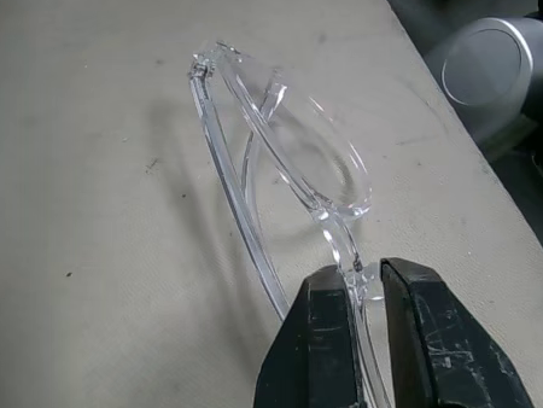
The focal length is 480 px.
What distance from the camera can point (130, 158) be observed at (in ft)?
0.459

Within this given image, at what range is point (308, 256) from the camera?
0.129 m

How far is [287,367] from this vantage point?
66 mm

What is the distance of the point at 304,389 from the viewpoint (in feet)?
0.203

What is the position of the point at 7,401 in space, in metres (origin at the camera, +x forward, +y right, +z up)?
(0.112, -0.061, -0.046)

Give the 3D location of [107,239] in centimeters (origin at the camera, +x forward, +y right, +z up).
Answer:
(13.0, -4.3, -1.0)

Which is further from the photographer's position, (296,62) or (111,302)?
(296,62)

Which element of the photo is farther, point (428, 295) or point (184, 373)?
point (184, 373)

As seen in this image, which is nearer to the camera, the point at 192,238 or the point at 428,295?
the point at 428,295

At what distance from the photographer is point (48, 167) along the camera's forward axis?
138mm

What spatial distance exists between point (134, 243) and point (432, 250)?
0.082 meters

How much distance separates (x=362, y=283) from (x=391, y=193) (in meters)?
0.032

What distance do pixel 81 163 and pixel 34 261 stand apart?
0.098 feet

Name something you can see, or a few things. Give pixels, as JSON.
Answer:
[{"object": "glasses", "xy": [290, 163]}]

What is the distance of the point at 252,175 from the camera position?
139mm

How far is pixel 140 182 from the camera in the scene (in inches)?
5.40

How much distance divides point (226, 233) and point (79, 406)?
2.14 inches

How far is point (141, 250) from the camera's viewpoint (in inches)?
5.07
